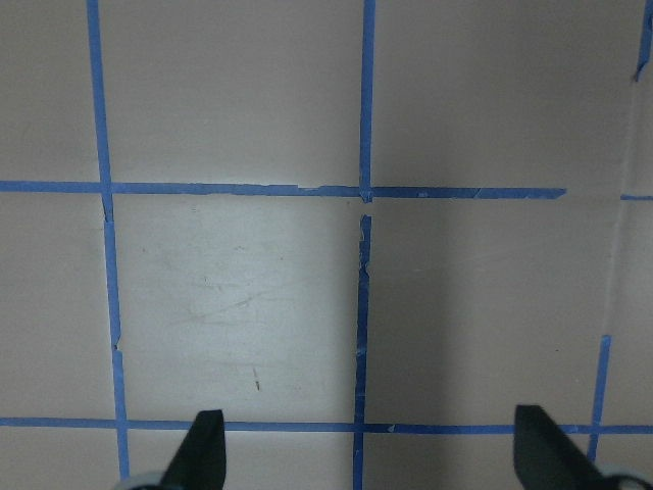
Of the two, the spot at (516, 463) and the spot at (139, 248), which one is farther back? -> the spot at (139, 248)
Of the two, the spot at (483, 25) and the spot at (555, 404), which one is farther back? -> the spot at (555, 404)
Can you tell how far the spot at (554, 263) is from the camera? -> 45.4 cm
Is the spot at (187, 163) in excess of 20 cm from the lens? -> yes
